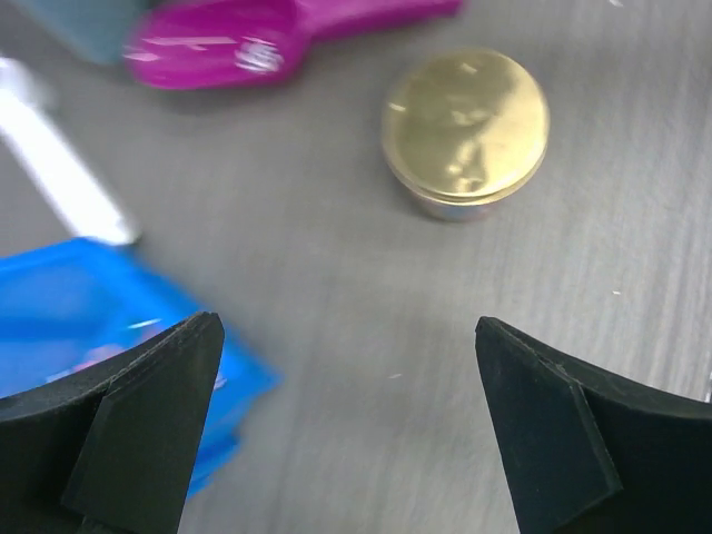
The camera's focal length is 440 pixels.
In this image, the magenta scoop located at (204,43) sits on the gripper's left.
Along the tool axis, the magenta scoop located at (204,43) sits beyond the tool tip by 23 cm.
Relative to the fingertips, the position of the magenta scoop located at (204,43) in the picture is higher.
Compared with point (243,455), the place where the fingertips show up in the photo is higher.
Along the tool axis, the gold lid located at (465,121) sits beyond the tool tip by 12 cm.
